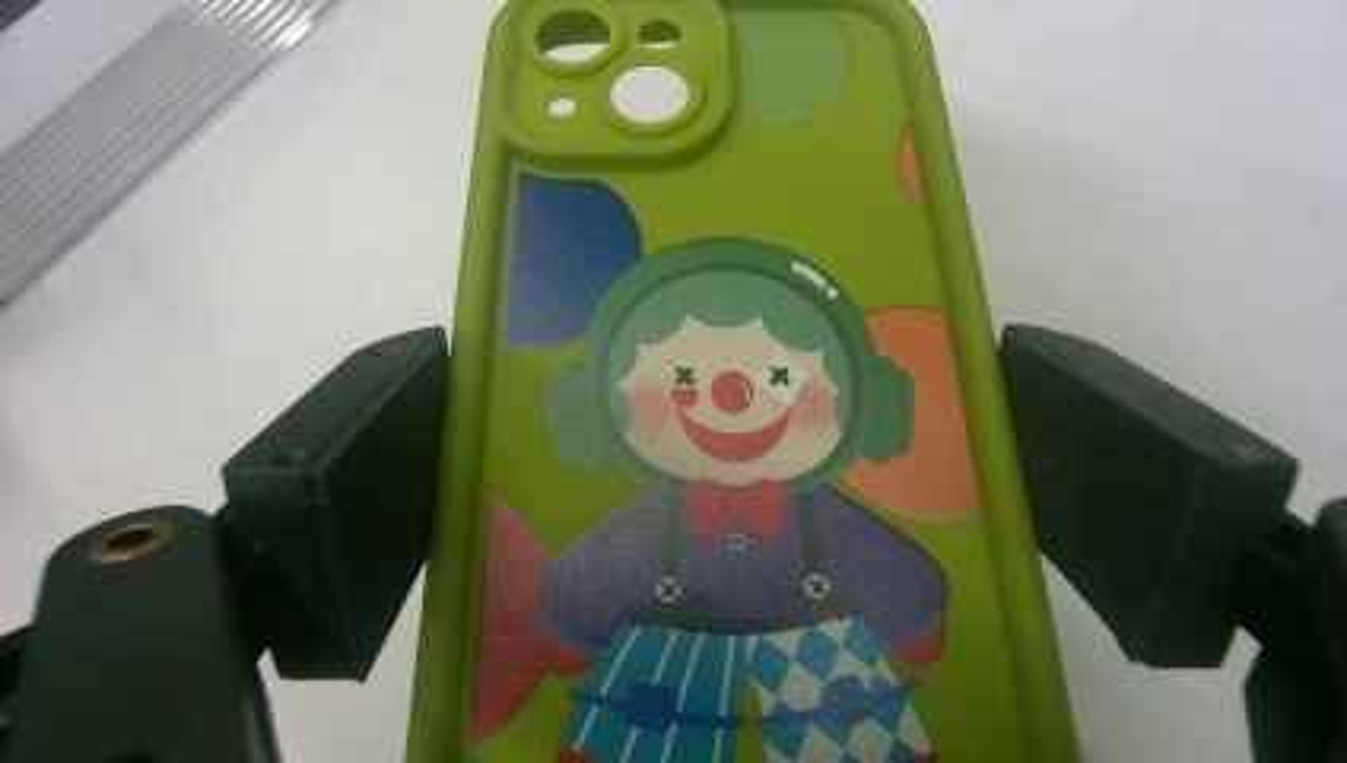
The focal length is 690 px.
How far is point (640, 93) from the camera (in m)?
0.10
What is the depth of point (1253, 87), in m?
0.17
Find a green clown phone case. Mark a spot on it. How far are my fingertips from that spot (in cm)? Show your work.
Where the fingertips would meet: pixel (727, 421), depth ≈ 11.2 cm
Green clown phone case: pixel (735, 583), depth ≈ 7.8 cm
Forward = object depth − fingertip depth = 7.8 − 11.2 = -3.4 cm
Right of the fingertips ≈ -0.2 cm
Down from the fingertips ≈ 1.6 cm
Straight-line distance = √(forward² + right² + down²) = √((-3.4)² + (-0.2)² + 1.6²) = 3.8 cm
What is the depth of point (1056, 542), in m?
0.08
